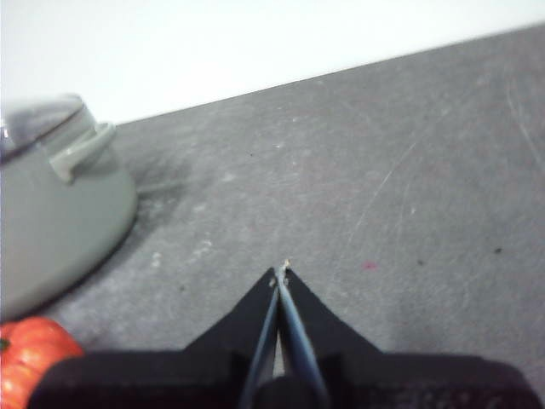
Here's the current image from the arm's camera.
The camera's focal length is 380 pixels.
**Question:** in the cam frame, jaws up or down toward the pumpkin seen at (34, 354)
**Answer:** Down.

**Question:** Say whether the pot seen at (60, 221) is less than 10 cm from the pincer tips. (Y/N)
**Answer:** N.

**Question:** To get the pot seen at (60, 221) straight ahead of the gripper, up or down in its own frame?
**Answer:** Down.

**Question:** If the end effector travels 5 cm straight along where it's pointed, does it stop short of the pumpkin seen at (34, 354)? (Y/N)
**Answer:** Y.

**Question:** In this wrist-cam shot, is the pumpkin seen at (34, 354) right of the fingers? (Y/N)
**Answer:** N.

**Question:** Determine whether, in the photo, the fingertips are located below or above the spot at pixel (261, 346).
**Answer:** Above.

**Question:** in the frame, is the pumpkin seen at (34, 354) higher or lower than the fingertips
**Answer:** Lower.

